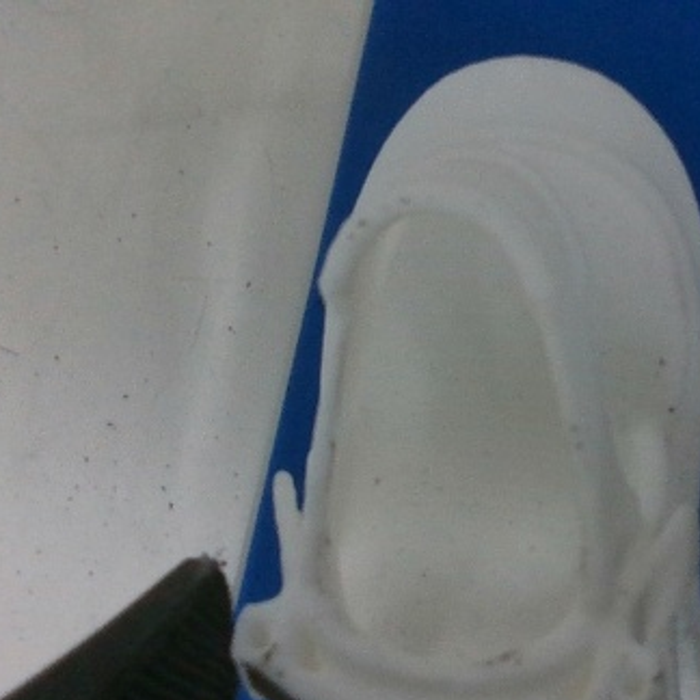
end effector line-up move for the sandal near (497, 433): right by 0.1 centimeters, then up by 1.9 centimeters
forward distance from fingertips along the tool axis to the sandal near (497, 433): 2.1 centimeters
